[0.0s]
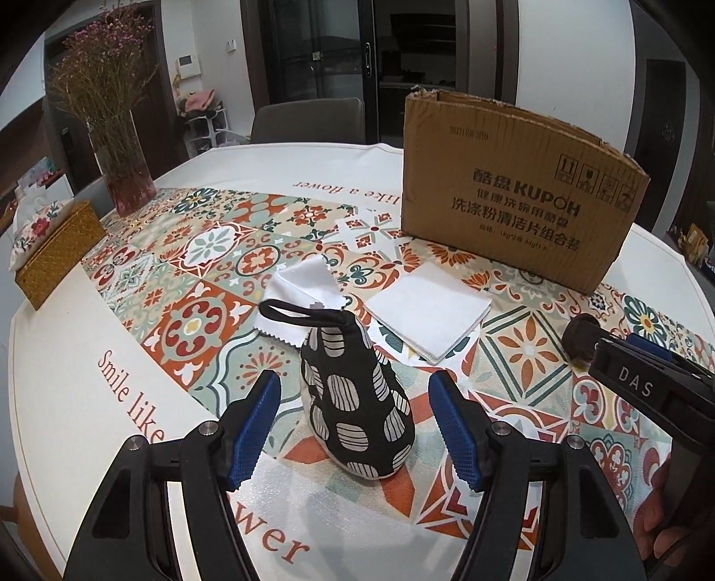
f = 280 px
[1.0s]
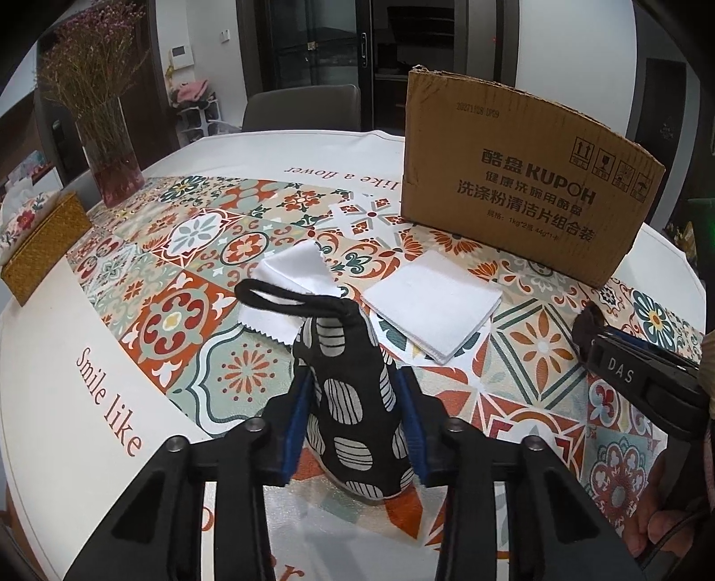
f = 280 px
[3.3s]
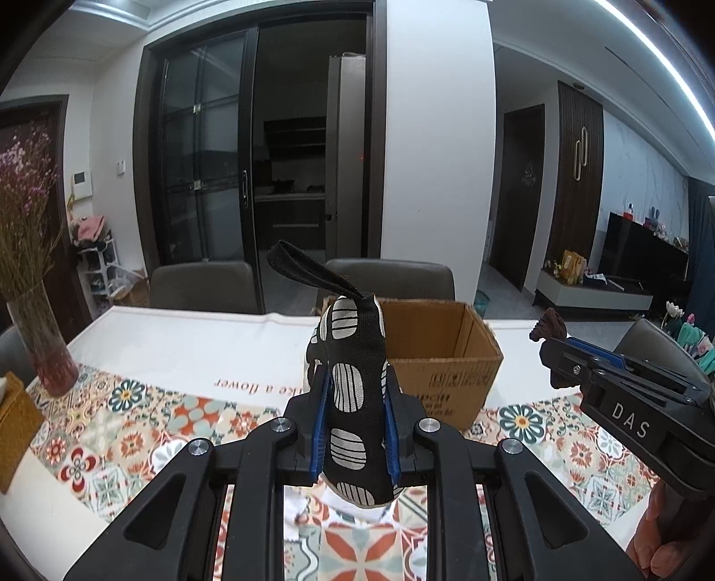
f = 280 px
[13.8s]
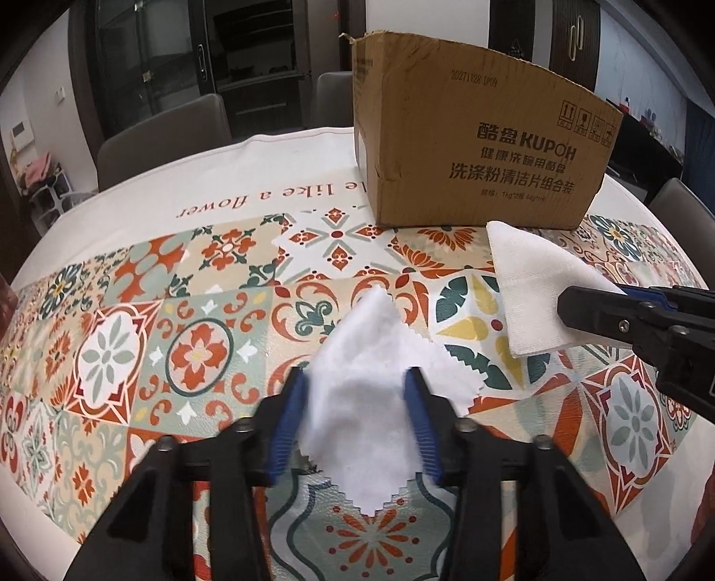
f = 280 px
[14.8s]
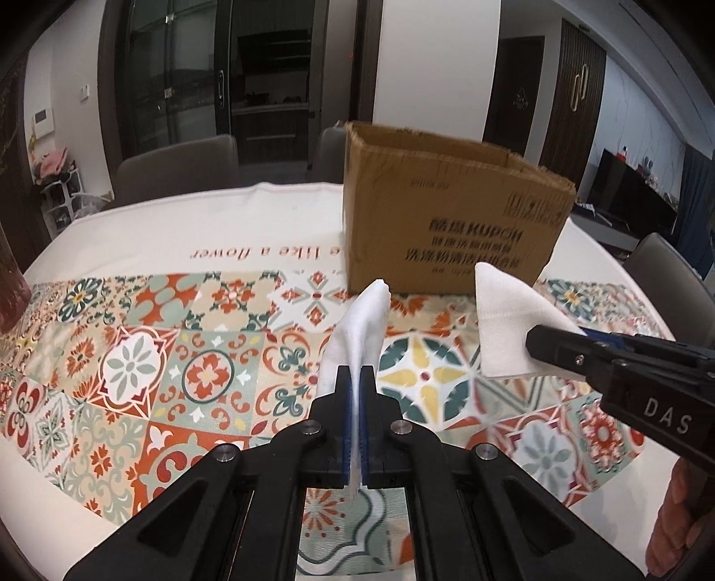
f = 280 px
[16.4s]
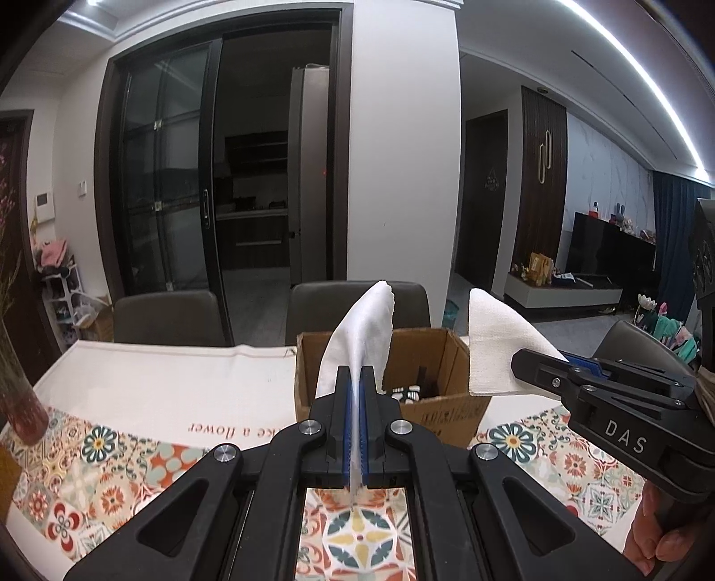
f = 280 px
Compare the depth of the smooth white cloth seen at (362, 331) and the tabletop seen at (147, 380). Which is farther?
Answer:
tabletop
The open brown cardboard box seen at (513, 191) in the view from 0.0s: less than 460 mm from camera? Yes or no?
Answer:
Yes.
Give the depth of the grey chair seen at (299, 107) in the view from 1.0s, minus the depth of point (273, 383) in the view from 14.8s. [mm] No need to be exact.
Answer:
372
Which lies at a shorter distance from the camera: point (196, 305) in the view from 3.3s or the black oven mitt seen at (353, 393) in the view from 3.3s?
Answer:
black oven mitt seen at (353, 393) in the view from 3.3s
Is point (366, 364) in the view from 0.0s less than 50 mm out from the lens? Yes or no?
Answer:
No.
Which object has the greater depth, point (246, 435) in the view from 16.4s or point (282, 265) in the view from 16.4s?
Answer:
point (282, 265) in the view from 16.4s
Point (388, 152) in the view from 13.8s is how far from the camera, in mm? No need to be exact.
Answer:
158
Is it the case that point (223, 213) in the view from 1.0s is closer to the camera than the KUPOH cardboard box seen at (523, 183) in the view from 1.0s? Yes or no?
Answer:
No.
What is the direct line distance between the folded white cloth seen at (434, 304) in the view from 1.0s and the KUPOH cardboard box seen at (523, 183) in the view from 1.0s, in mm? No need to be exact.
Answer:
126
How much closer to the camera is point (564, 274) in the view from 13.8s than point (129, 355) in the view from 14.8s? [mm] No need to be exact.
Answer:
102
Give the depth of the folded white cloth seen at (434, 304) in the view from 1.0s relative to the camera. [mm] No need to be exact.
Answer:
189
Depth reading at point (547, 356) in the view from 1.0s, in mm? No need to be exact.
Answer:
159
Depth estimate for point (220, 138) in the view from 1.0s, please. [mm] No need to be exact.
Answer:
640
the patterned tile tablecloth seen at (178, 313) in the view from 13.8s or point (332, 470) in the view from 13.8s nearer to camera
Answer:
point (332, 470) in the view from 13.8s
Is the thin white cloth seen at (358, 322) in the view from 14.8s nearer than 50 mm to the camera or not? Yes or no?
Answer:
No.
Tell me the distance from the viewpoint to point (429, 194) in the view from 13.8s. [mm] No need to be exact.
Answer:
186
